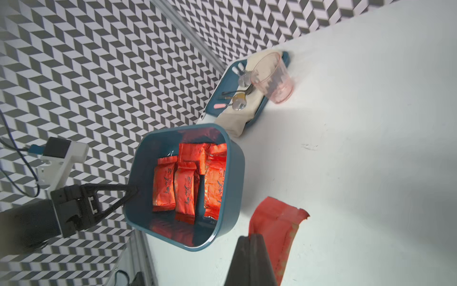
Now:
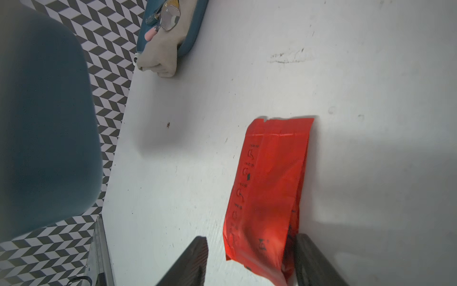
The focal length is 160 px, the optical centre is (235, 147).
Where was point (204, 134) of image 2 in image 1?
[259, 174]
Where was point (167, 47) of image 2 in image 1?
[240, 123]
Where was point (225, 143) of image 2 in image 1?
[274, 181]
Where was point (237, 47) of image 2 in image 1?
[283, 133]
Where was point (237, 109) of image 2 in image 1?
[282, 164]
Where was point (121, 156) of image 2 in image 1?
hidden
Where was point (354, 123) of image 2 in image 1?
[336, 180]
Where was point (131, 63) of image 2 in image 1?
[193, 115]
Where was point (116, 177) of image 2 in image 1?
hidden
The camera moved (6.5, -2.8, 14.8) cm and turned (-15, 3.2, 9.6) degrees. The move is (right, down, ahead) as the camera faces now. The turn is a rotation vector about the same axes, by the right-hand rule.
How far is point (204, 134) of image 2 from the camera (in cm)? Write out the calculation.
In image 1: (259, 174)
Lens distortion: small
Corrected for the turn = (259, 174) rotated by (15, -3.2, -9.6) degrees = (250, 128)
Parallax in x = 250 - 204 = 46 px
Pixels from centre = 250 - 235 = 15 px
Depth = (focal length · move right - pixels from centre · move ahead) / parallax = (160 · 6.5 - 15 · 14.8) / 46 = (1040 - 222) / 46 = 818 / 46 = 17.8 cm
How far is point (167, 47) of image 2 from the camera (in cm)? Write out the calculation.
In image 1: (240, 123)
Lens distortion: small, but non-square pixels can throw off triangulation
Depth ≈ 23.1 cm
